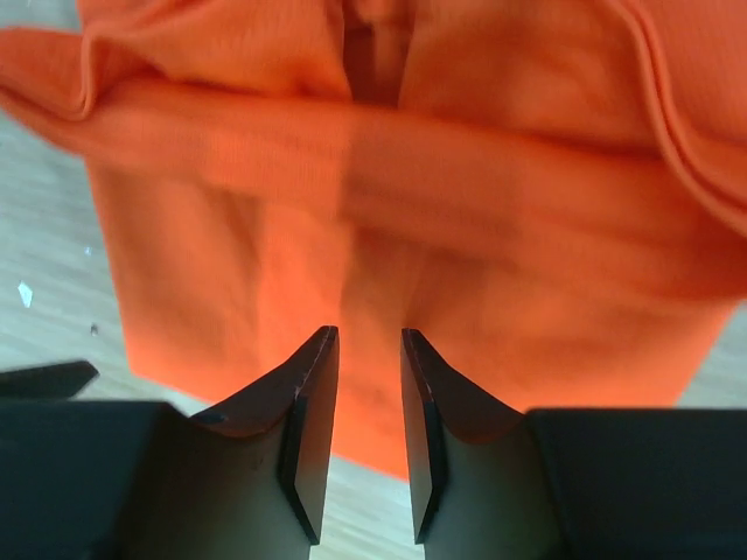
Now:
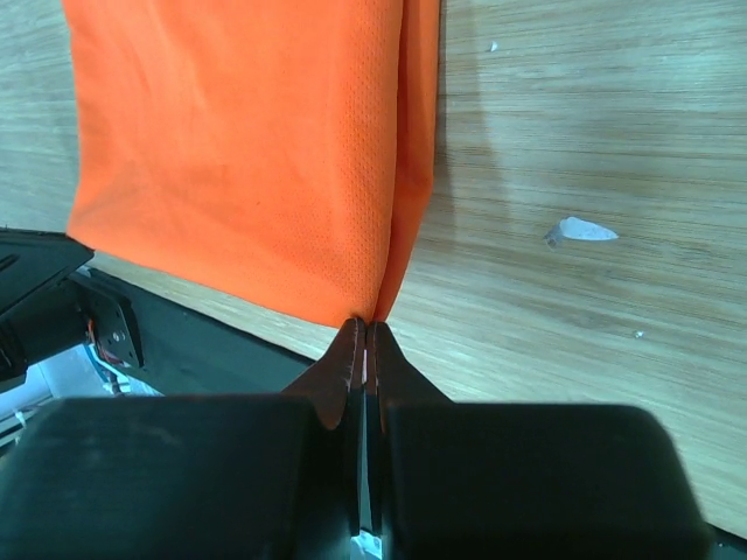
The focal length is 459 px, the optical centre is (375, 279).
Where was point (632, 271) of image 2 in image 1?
out of view
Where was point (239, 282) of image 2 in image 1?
out of view
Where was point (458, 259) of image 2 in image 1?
out of view
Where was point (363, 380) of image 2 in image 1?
on the gripper
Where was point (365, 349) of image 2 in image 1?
on the gripper
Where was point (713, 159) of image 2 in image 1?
out of view
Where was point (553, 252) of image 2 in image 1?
out of view
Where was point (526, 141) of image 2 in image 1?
out of view
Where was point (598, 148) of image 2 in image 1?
out of view
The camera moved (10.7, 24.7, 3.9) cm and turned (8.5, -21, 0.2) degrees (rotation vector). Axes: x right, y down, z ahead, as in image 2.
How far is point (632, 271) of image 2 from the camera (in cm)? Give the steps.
Match in image 1: out of view, so can't triangulate
Estimated depth ≈ 13.4 cm
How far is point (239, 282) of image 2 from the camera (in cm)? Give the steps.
Match in image 1: out of view, so can't triangulate
Estimated depth ≈ 18.8 cm
